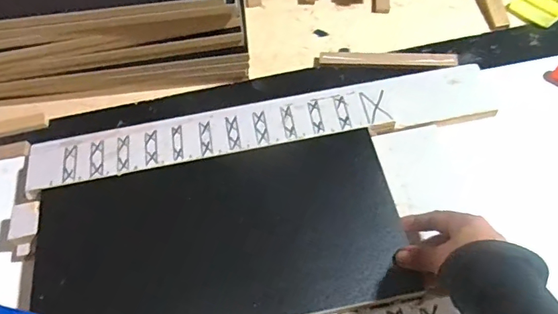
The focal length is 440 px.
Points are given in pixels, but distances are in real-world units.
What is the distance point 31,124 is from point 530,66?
0.645 metres

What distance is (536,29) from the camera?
0.606 meters

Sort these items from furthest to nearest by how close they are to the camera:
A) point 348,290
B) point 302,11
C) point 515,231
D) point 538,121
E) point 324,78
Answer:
point 302,11 → point 324,78 → point 538,121 → point 515,231 → point 348,290

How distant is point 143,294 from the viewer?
0.431 metres

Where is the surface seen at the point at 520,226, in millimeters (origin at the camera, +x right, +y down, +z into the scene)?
(253, 73, 465)

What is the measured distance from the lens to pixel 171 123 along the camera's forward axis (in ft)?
1.686

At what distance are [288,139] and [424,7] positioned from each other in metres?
0.321

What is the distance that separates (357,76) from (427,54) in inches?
4.07

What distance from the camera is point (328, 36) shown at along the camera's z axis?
63.8cm

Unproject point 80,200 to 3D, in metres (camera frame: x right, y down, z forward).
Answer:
(-0.209, 0.046, 0.466)

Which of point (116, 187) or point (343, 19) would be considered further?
point (343, 19)

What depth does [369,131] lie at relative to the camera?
0.491 meters

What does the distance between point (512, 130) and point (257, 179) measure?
11.84 inches

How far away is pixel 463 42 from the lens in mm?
609

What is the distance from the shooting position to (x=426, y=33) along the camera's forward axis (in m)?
0.621

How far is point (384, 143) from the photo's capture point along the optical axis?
498 millimetres

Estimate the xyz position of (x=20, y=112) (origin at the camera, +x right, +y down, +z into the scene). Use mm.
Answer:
(-343, -59, 588)

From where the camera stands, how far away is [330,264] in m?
0.426

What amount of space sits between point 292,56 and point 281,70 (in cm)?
2.8

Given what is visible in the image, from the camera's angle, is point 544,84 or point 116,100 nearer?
point 544,84

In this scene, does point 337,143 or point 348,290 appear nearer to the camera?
point 348,290

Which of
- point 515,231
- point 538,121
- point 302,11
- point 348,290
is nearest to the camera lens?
point 348,290

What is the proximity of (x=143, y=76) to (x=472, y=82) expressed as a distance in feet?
1.381
